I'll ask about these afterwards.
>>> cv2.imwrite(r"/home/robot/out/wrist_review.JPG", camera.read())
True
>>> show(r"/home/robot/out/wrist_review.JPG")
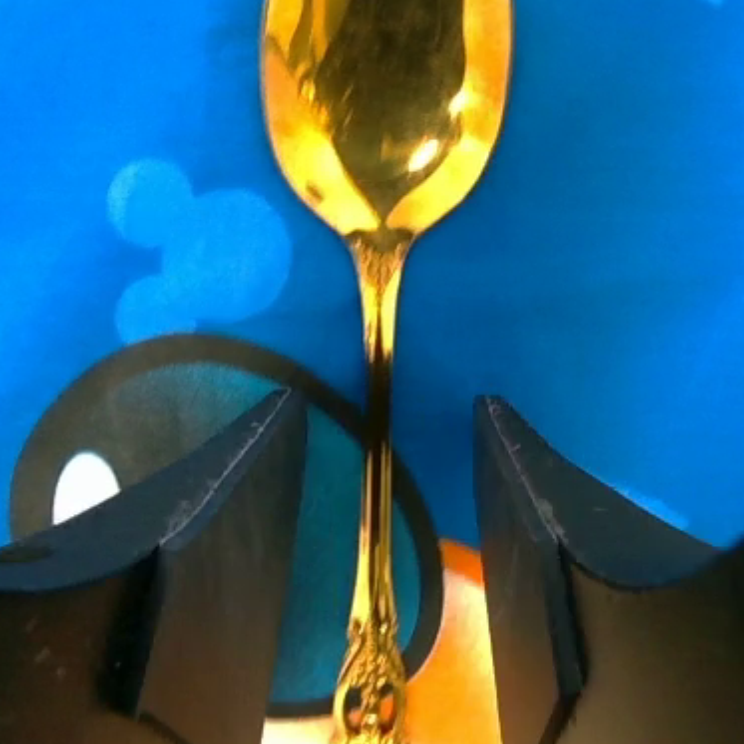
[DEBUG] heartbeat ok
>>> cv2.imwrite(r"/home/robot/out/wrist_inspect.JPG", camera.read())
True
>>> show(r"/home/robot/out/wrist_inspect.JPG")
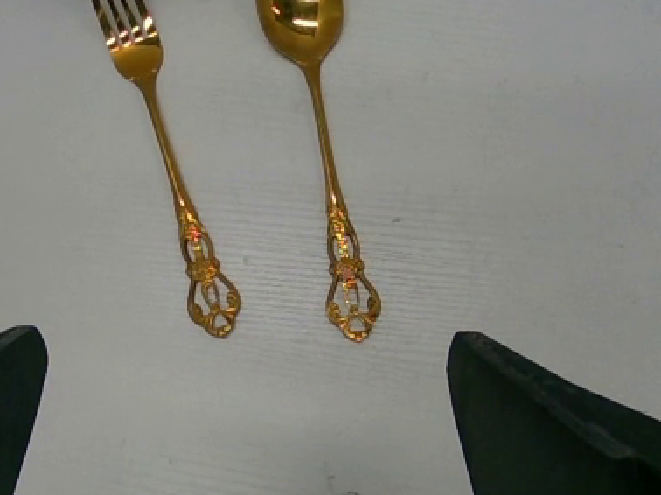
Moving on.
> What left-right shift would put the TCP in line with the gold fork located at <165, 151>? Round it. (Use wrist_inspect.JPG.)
5 centimetres left
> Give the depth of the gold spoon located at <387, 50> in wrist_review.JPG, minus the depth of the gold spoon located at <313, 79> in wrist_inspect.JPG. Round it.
-21 centimetres
